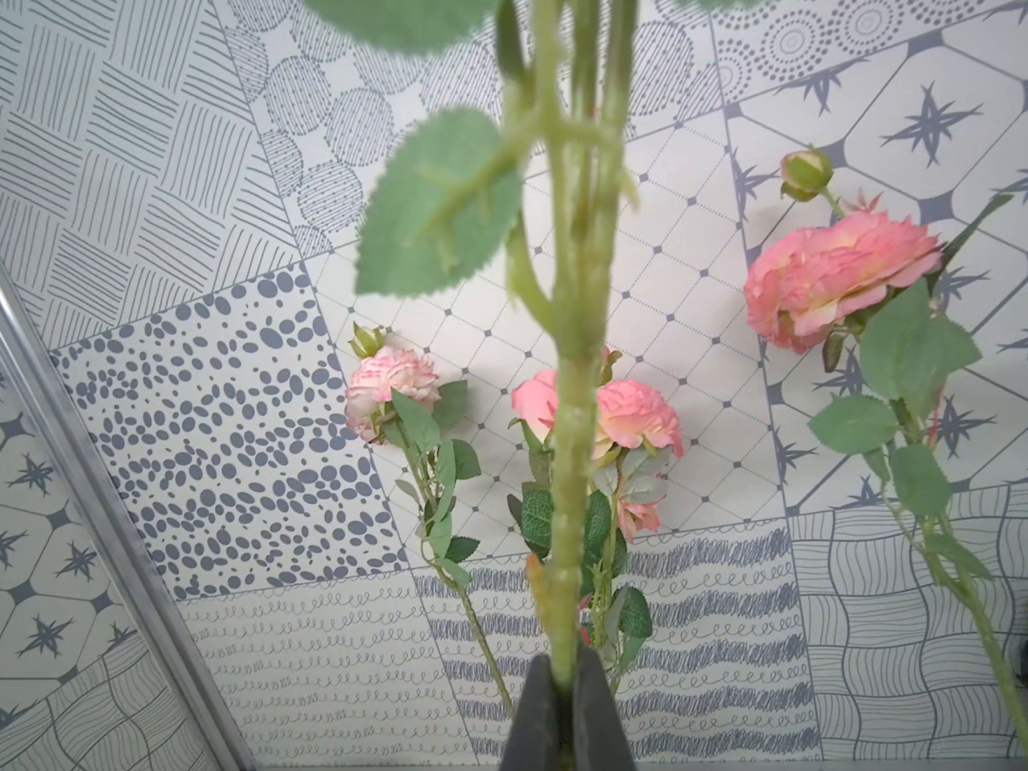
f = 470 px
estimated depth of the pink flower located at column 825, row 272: 237 mm
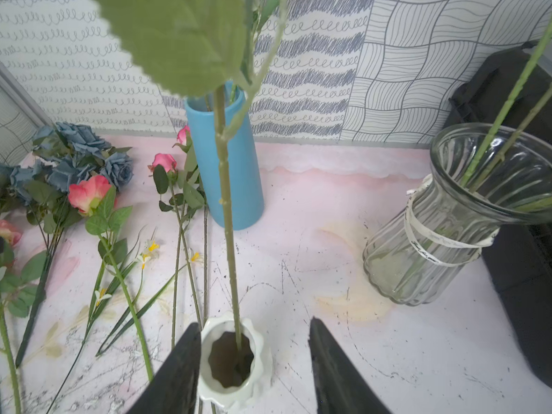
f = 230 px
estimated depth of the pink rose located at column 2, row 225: 419 mm
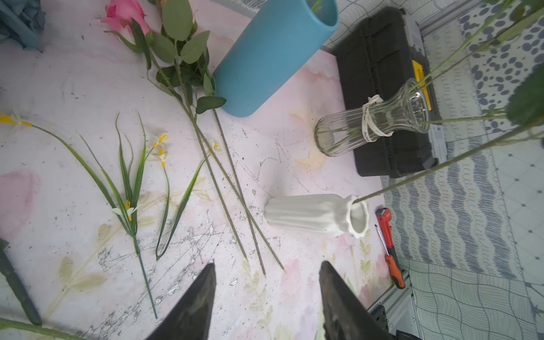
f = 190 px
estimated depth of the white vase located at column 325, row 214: 256 mm
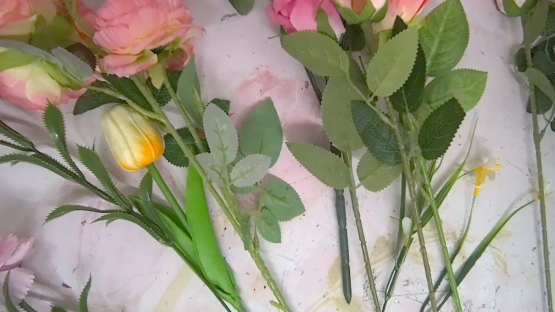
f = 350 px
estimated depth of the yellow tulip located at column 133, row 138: 232 mm
